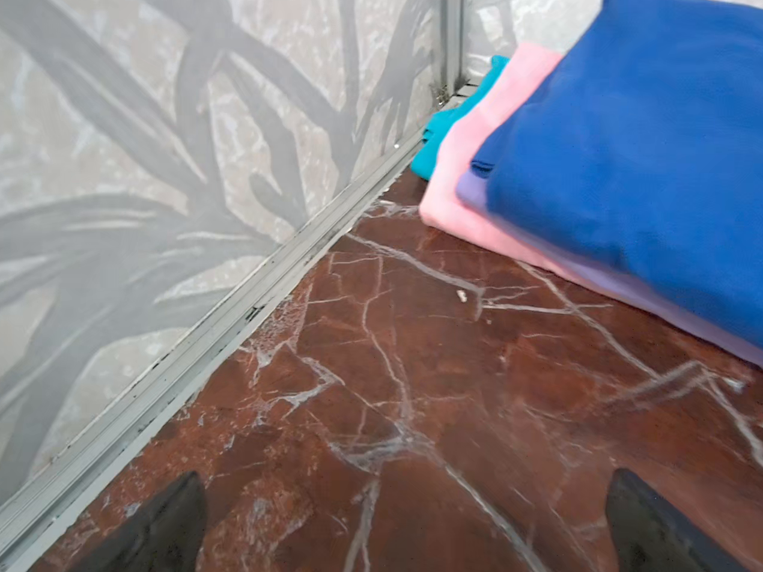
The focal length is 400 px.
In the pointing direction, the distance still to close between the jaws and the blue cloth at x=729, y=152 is 13 centimeters.
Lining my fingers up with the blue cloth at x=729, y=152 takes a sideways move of 16 centimeters right.
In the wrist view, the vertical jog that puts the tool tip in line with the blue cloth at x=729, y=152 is 4 centimeters up.
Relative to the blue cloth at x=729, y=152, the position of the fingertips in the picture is lower.
